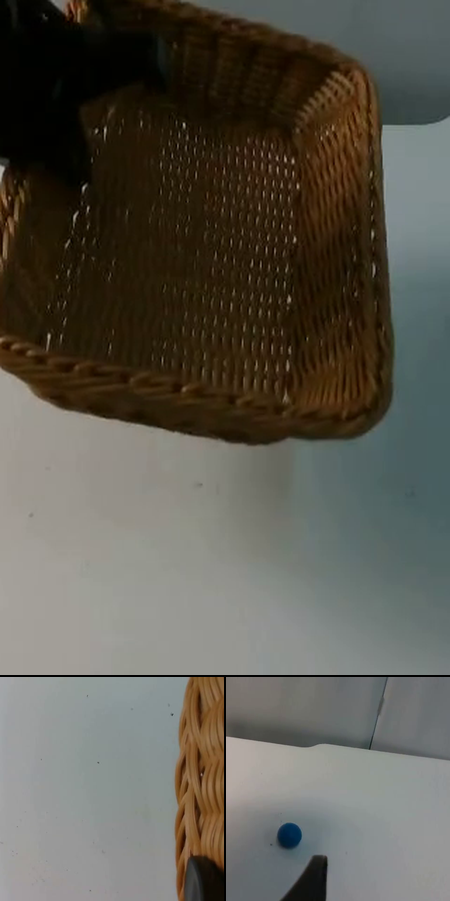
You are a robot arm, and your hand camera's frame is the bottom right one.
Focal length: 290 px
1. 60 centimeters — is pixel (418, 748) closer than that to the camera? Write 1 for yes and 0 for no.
0
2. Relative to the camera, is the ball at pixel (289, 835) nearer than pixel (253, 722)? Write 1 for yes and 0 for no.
1
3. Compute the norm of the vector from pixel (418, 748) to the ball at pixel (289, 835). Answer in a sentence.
The estimated distance from the ball at pixel (289, 835) to pixel (418, 748) is 481 millimeters.
